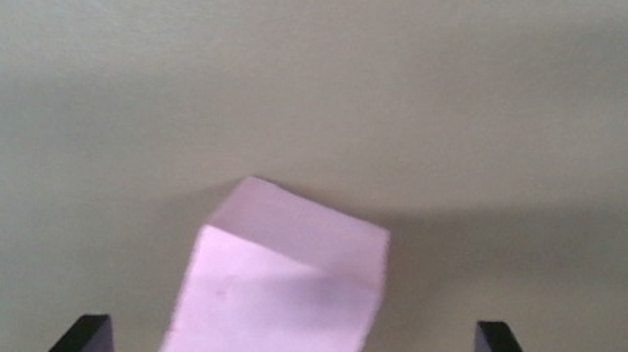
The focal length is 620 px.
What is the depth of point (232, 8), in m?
0.245
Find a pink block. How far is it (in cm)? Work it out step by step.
Pixel: (278, 322)
Edge pixels: (187, 266), (364, 339)
Span in pixels = sqrt((364 - 187)^2 + (339 - 266)^2) = 191 px
True span ≈ 6.3 cm
Distance from the camera = focal length * true span / span in pixels = 620 * 6.3 / 191 = 20.5 cm
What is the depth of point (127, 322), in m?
0.280
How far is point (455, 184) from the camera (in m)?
0.249
